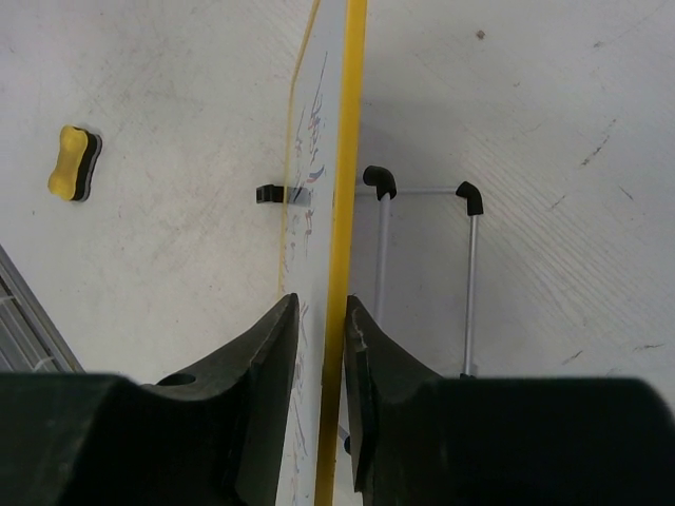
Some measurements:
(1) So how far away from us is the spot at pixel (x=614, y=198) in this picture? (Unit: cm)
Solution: Approximately 26.3 centimetres
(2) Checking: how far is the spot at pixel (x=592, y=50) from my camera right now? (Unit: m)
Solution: Approximately 0.263 metres
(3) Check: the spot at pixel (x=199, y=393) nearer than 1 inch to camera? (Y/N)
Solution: N
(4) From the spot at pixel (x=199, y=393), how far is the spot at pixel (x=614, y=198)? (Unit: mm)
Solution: Approximately 287 millimetres
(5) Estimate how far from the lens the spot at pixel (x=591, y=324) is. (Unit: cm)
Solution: Approximately 27.0 centimetres
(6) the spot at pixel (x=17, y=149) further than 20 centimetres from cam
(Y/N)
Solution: Y
